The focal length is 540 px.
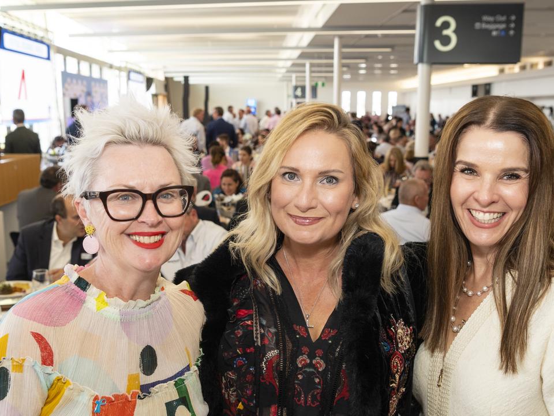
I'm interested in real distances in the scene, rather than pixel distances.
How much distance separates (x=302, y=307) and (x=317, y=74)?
22779 mm

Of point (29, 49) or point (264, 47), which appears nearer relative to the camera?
point (29, 49)

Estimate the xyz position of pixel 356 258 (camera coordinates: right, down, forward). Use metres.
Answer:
(0.25, 0.16, 1.67)

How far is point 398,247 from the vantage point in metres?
1.72

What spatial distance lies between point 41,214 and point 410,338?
4755 mm

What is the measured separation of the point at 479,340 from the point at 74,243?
10.8 ft

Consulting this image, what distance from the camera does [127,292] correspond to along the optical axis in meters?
1.43

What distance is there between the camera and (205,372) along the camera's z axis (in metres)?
1.57

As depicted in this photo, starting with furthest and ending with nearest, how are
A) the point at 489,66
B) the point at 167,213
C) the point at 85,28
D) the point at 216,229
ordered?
1. the point at 489,66
2. the point at 85,28
3. the point at 216,229
4. the point at 167,213

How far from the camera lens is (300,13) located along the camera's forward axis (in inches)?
462

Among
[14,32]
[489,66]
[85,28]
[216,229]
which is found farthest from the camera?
[489,66]

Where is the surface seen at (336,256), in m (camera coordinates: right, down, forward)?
(0.20, 0.16, 1.84)

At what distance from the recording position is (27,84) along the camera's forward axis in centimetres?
1322

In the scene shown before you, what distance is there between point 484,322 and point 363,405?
42cm

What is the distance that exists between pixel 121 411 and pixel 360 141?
41.5 inches

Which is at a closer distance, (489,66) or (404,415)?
(404,415)

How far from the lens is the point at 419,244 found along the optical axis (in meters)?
1.92

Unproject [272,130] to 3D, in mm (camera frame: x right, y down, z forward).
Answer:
(-16, -259, 1831)

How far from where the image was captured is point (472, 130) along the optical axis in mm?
1537

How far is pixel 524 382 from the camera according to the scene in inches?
54.7

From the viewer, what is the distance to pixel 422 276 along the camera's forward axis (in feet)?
5.85

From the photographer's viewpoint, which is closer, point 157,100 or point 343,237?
point 343,237

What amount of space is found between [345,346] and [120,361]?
622mm
